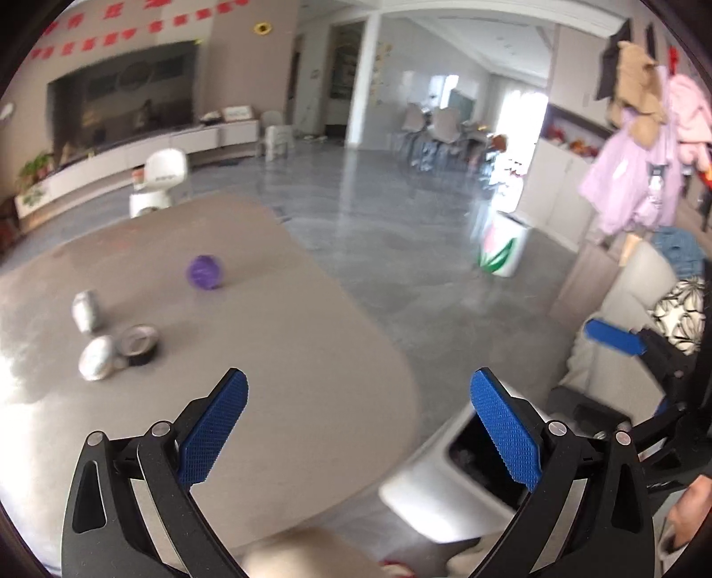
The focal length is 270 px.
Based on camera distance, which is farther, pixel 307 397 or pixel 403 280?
pixel 403 280

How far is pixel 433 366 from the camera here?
2.679 feet

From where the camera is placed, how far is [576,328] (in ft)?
3.302

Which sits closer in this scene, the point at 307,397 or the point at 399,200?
the point at 307,397

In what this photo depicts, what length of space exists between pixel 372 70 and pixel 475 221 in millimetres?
2785

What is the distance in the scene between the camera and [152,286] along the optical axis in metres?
0.314

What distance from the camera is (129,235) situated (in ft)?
1.334

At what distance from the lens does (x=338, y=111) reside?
13.169 feet

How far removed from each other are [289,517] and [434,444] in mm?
258

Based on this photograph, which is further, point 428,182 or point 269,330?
point 428,182

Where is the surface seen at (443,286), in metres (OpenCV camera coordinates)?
(0.377, -0.046, 1.161)

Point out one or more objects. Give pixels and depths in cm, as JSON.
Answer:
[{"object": "beige table", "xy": [276, 338], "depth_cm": 28.8}, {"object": "white trash bin", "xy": [427, 485], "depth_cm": 34.4}, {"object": "purple ball", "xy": [205, 272], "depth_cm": 31.3}, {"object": "dark tape roll", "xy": [139, 343], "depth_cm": 22.8}]

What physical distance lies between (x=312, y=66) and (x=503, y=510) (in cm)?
530.0

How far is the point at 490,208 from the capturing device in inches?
93.66

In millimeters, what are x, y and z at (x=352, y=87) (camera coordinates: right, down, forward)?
(-85, -3788, 3868)

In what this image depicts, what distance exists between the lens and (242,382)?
0.101 metres

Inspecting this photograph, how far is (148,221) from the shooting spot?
0.458 meters

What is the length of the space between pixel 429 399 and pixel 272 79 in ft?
10.831
